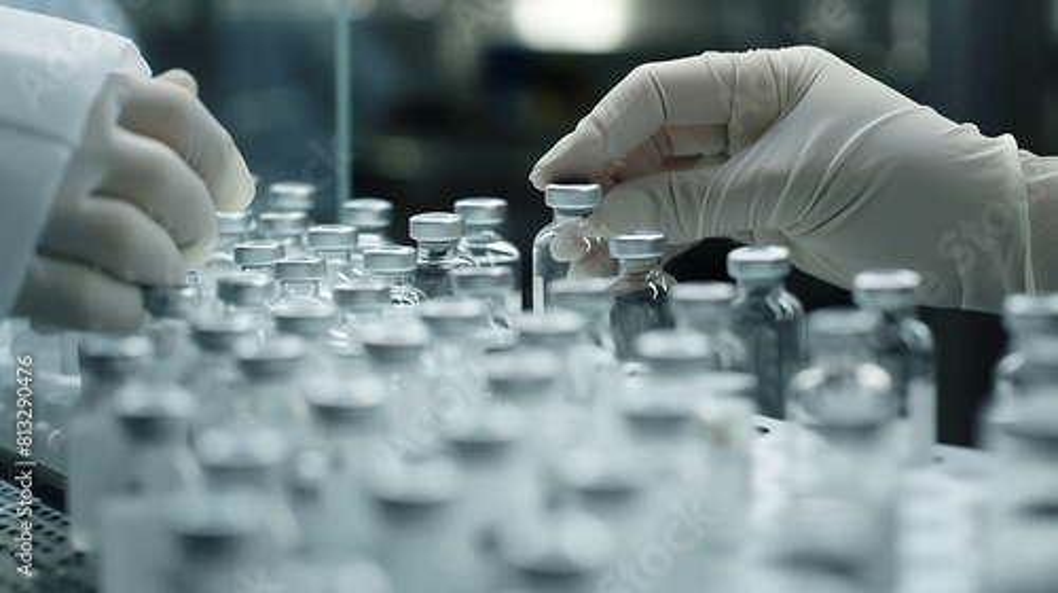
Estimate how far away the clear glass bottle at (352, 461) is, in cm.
64.5
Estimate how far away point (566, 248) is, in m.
0.905
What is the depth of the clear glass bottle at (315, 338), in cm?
72.6
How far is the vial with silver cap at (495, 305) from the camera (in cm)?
78.2
